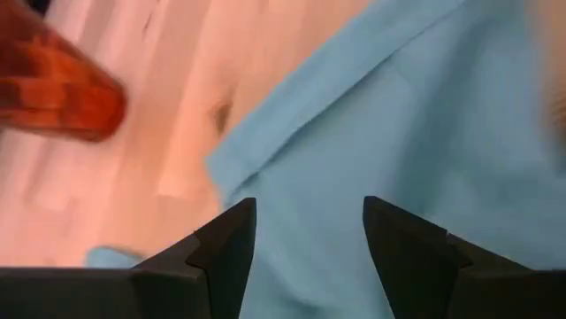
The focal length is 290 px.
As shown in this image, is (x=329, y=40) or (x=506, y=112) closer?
(x=506, y=112)

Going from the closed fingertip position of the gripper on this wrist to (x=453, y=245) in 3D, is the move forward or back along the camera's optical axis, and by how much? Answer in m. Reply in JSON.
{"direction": "back", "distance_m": 0.042}

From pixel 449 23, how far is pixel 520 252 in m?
0.163

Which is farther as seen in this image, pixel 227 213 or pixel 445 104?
pixel 445 104

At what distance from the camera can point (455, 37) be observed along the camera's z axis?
0.207 m

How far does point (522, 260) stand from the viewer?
6.76 inches

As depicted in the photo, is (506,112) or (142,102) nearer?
(506,112)

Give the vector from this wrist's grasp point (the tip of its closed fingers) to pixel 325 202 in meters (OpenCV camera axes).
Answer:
(0.018, 0.009, 0.093)

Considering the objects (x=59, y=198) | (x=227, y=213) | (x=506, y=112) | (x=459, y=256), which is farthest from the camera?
(x=59, y=198)

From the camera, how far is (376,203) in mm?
99

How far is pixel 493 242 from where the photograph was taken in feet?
0.579

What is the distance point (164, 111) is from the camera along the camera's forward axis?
9.57 inches

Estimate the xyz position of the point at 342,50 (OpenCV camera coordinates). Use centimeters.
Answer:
(4.5, -8.6, 22.2)

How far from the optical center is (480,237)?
179 millimetres

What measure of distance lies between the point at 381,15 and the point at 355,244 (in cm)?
17.4

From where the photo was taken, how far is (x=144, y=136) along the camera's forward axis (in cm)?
24.2

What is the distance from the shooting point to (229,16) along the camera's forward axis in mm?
249

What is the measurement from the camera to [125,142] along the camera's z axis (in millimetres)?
245

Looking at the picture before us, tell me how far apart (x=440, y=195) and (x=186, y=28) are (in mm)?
248

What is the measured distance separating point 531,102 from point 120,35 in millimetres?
340

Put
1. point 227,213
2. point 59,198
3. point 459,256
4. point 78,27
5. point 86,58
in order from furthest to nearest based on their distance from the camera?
point 78,27 → point 59,198 → point 86,58 → point 227,213 → point 459,256

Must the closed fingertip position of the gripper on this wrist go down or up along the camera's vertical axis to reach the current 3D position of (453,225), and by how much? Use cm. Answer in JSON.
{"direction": "down", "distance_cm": 2.2}

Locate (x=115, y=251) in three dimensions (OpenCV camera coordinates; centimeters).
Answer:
(-13.5, 7.0, 22.5)

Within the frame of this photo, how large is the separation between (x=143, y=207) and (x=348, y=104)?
0.180 metres

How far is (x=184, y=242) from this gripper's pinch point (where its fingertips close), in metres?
0.053

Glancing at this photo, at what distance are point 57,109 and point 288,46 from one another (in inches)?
6.87

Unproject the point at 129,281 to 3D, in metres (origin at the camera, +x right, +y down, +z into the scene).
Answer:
(-0.019, 0.014, 0.034)
